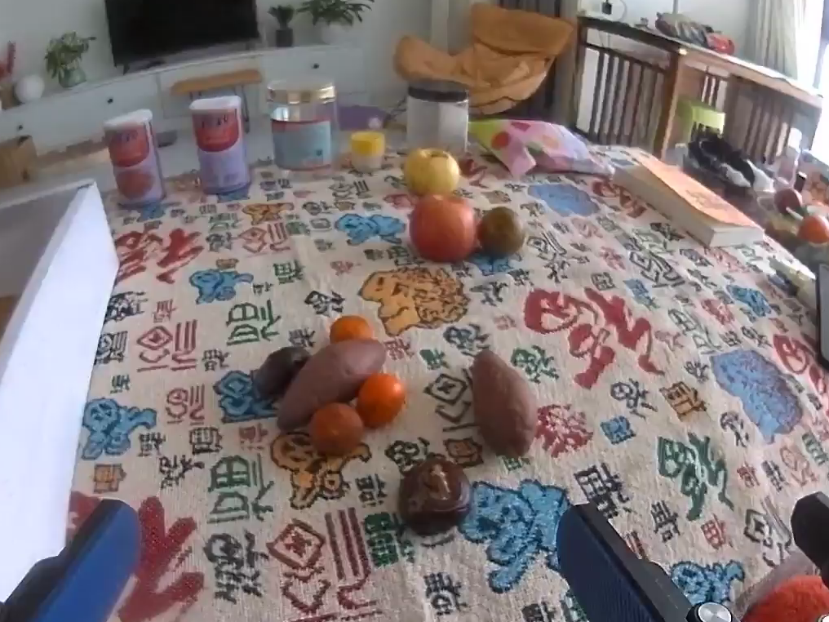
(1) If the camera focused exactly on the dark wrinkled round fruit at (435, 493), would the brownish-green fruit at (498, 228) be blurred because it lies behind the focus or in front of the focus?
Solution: behind the focus
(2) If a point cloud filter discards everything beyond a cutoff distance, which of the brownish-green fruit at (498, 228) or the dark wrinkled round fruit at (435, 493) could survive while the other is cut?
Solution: the dark wrinkled round fruit
